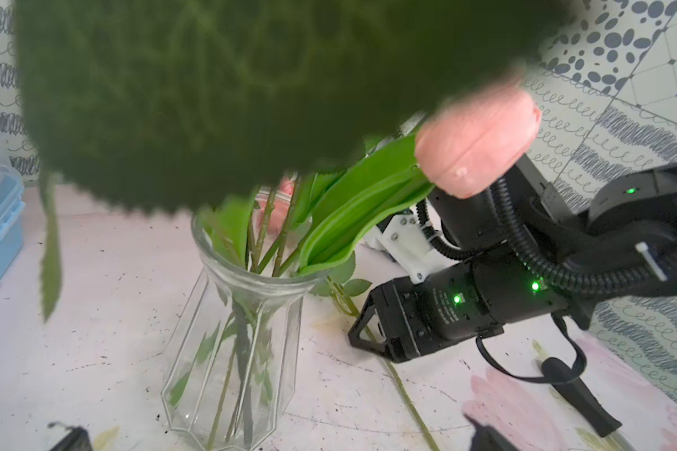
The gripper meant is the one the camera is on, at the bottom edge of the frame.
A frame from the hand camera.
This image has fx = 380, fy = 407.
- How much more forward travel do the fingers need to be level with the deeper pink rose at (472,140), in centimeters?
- 6.2 cm.
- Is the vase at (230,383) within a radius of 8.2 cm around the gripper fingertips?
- No.
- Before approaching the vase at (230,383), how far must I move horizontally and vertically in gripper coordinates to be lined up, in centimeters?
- 3.6 cm to the left, 12.1 cm down.
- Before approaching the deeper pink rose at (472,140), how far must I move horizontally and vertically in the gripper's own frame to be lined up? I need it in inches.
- 2.5 in to the right, 2.3 in up.
